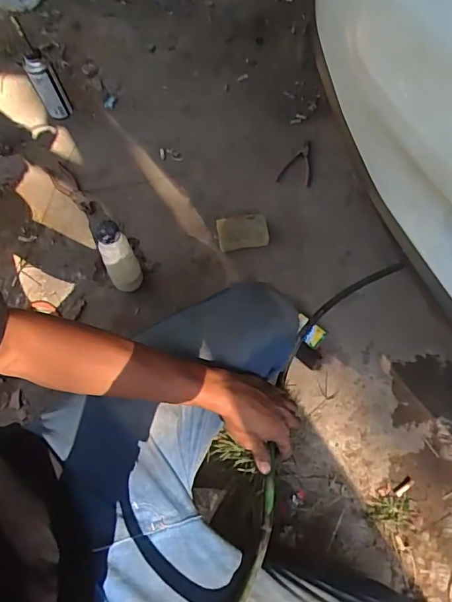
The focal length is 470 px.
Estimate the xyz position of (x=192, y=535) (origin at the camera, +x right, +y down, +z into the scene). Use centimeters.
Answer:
(-3.9, 27.6, 55.4)

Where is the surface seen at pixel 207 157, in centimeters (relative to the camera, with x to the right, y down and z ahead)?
(-4.6, -36.6, 119.8)

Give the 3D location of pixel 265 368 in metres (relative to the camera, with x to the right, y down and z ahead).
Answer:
(0.056, 0.095, 0.659)

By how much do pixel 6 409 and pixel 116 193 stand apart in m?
0.544

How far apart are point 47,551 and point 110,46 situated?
1444 mm

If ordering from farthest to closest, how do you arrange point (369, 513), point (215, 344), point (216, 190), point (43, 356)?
point (216, 190), point (369, 513), point (215, 344), point (43, 356)

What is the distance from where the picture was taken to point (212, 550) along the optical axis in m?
0.553

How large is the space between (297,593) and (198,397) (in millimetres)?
265

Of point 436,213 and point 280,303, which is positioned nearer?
point 436,213

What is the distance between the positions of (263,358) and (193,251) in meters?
0.461

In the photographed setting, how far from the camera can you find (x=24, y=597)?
1.295ft

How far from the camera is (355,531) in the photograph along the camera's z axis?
0.729 metres

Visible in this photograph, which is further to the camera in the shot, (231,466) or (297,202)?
(297,202)

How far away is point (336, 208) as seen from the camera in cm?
105.2

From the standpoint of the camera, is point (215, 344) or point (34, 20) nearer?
point (215, 344)

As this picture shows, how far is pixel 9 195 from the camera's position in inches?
45.68

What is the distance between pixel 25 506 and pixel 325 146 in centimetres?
97.8

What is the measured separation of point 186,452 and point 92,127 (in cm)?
101.3

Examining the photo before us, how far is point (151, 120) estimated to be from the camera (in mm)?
1281

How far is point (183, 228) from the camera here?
42.37 inches

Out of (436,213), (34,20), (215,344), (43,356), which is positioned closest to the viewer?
(436,213)

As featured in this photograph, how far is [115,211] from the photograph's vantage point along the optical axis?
112.0 centimetres

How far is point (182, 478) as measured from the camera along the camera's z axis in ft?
1.973
